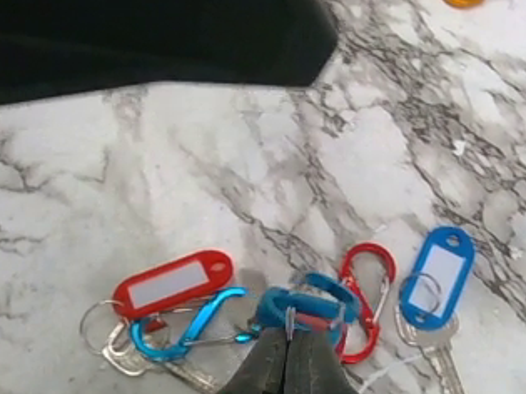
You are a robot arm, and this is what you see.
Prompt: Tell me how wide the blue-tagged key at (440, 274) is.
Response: around 0.022 meters

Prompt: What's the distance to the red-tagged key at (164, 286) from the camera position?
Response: around 0.259 meters

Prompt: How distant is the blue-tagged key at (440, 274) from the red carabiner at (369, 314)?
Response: around 0.035 meters

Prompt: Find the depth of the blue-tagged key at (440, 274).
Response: around 0.273 meters

